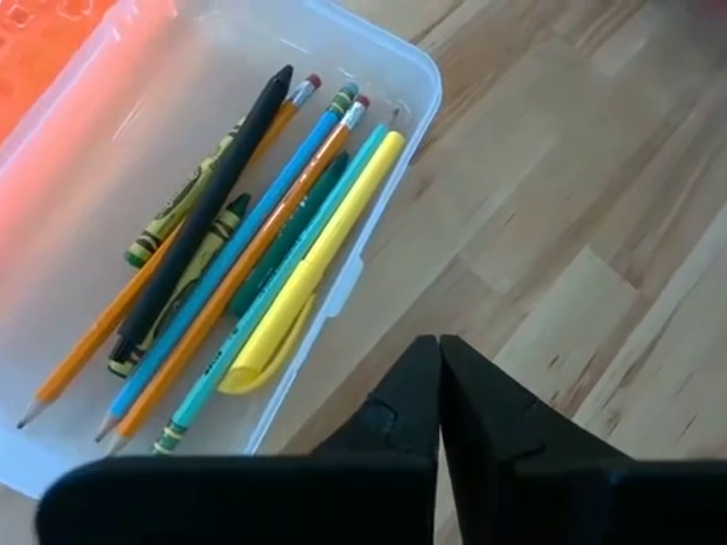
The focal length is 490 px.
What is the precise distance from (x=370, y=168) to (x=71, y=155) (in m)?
0.127

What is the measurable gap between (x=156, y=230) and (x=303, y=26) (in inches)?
4.74

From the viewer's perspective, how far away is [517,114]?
25.1 cm

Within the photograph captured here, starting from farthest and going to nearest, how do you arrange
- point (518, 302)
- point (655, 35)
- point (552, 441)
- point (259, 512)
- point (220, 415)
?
point (655, 35) > point (518, 302) > point (220, 415) > point (552, 441) > point (259, 512)

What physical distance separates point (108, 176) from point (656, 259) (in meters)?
0.264

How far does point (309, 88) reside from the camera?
240mm

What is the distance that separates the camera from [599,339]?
0.735 ft

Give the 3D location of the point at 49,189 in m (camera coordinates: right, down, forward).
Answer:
(-0.130, -0.034, 0.213)

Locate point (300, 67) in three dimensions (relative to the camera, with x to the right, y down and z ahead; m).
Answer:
(-0.031, -0.102, 0.248)

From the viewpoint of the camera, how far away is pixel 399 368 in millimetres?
86

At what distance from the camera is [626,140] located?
25.1cm

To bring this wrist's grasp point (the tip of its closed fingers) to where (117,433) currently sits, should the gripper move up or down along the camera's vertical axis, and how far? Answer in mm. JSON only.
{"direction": "down", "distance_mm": 43}

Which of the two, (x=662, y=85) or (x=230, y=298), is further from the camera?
(x=662, y=85)

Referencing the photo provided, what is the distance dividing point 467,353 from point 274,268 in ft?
0.454

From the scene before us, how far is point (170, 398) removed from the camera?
205mm

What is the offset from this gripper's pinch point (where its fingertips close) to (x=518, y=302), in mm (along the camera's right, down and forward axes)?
(55, -6, 118)

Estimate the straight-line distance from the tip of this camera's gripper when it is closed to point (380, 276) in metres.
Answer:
0.119

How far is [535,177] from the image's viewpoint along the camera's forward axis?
0.796ft

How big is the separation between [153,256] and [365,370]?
102 mm

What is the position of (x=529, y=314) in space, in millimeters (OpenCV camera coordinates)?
(78, 20, 225)

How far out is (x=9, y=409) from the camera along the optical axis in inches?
7.73

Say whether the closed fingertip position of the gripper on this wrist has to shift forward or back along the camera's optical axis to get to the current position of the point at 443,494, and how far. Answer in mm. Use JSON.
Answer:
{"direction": "forward", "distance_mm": 95}

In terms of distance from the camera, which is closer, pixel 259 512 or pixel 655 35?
pixel 259 512

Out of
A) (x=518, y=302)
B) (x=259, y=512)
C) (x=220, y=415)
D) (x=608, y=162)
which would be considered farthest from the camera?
(x=608, y=162)

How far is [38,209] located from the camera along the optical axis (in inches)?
8.31

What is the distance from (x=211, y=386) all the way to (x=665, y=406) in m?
0.204

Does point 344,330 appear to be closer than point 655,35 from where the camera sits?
Yes
